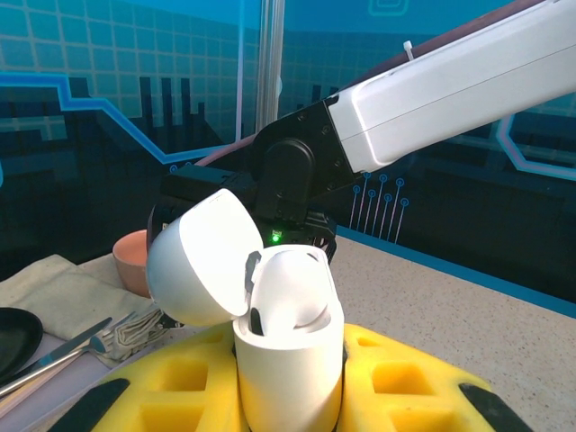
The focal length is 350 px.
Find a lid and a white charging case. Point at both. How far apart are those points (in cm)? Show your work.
Lid: pixel (200, 261), depth ≈ 5.8 cm
White charging case: pixel (288, 364), depth ≈ 5.8 cm
Difference across the image ≈ 2.3 cm
Depth difference = 5.8 - 5.8 = 0.0 cm
Total distance = sqrt(difference across the image^2 + depth difference^2) = sqrt(2.3^2 + 0.0^2) = 2.3 cm
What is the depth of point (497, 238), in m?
0.645
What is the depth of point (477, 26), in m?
0.213
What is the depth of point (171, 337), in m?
0.437
